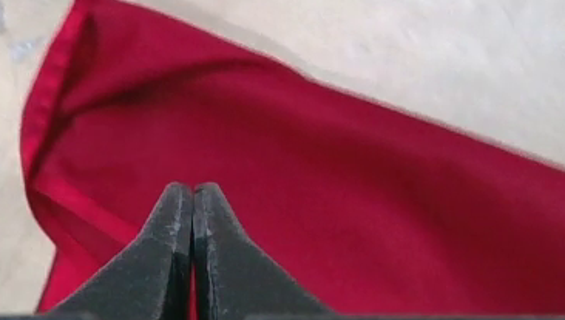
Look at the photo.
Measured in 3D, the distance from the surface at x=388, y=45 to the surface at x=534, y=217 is 77 millimetres.
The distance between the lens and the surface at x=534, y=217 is 198 millimetres.
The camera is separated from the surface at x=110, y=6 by 279 millimetres.
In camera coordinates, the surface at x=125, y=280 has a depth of 90 millimetres.
